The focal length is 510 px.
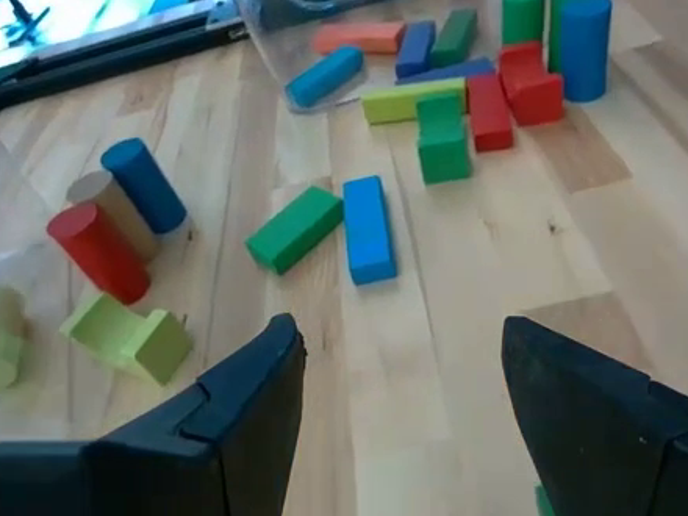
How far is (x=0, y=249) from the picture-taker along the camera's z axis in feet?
1.318

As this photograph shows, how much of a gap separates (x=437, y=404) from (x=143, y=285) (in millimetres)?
200

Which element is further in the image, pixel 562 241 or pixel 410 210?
pixel 410 210

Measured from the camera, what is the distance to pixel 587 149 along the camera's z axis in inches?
12.18

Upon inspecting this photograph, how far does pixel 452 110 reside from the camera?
0.335 metres

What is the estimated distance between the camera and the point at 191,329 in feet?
0.961

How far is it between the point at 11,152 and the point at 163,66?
0.603 feet

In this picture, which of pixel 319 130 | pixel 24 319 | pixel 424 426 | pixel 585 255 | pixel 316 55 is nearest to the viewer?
pixel 424 426

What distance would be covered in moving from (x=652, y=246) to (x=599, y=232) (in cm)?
2.6

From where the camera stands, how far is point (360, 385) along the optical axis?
0.786 ft

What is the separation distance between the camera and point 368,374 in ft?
0.795

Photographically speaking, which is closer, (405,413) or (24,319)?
(405,413)

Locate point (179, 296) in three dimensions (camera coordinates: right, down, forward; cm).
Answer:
(-10.1, 2.3, 31.4)

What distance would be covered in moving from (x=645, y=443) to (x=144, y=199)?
1.089 feet

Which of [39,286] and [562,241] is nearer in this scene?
[562,241]

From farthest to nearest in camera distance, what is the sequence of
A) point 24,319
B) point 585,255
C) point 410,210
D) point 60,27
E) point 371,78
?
point 60,27, point 371,78, point 24,319, point 410,210, point 585,255

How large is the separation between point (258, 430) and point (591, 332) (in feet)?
0.653

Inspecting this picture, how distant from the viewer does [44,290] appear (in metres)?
0.352

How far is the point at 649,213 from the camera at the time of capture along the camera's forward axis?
0.865 feet

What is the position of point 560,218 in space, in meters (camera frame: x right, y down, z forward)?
(0.120, -0.022, 0.277)

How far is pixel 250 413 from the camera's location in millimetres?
69

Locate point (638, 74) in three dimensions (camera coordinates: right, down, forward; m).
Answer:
(0.208, -0.130, 0.348)

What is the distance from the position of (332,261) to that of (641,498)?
244mm
